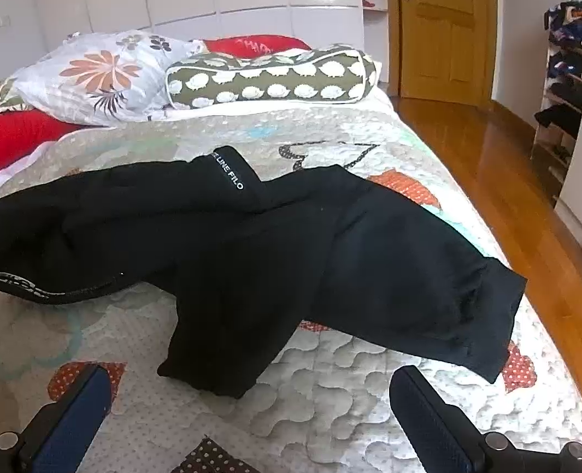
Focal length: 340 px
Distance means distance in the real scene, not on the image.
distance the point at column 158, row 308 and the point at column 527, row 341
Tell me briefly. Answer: It comes to 29.0 cm.
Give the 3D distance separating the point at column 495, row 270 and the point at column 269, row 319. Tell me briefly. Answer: Somewhere around 18.4 cm.
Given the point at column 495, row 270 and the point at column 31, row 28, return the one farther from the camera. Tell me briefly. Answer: the point at column 31, row 28
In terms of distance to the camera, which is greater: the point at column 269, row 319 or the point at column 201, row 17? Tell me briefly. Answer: It's the point at column 201, row 17.
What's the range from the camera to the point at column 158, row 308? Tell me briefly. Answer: 22.6 cm from the camera.
